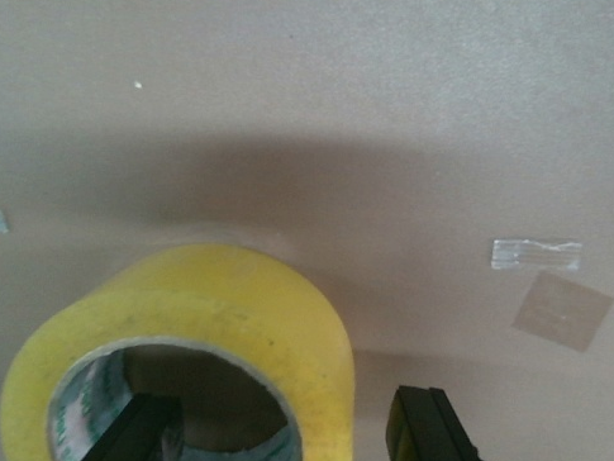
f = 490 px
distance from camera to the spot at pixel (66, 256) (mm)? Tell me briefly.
The estimated depth of the spot at pixel (66, 256) from the camera is 190 millimetres.
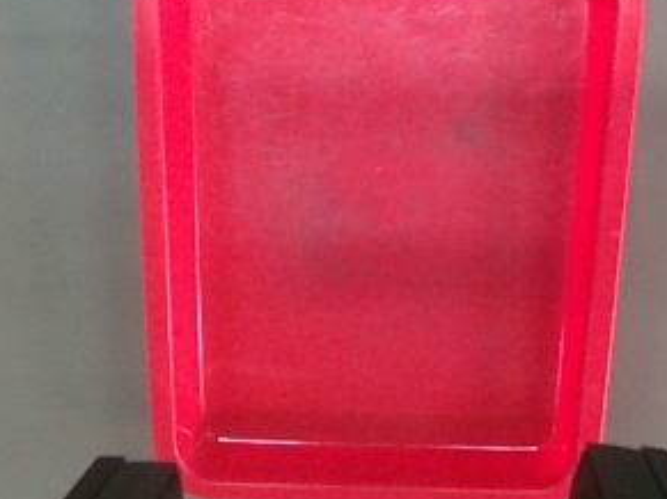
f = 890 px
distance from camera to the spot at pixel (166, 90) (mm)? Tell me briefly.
The estimated depth of the spot at pixel (166, 90) from the camera is 487 millimetres.
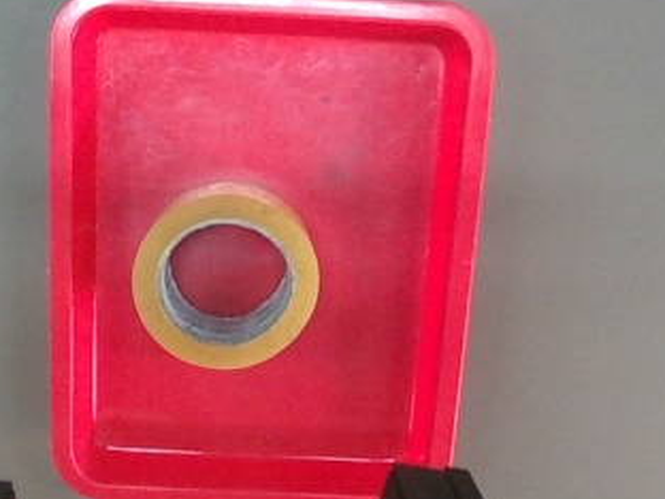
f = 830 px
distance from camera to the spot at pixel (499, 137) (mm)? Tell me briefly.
The estimated depth of the spot at pixel (499, 137) from the camera is 543 millimetres.
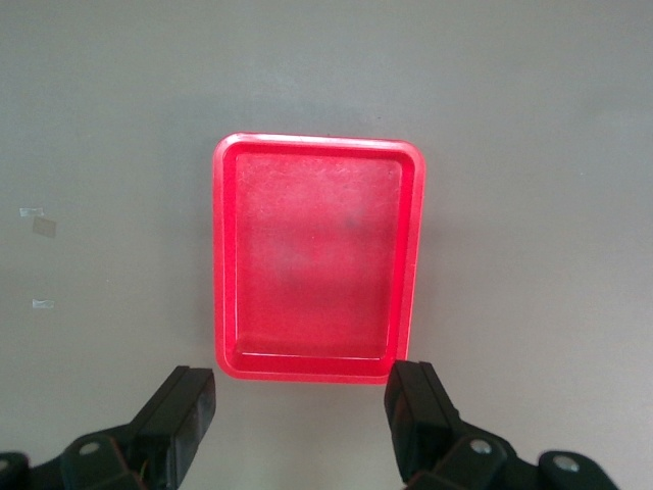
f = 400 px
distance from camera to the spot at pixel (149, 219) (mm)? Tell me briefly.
The estimated depth of the spot at pixel (149, 219) from the camera is 536 millimetres.
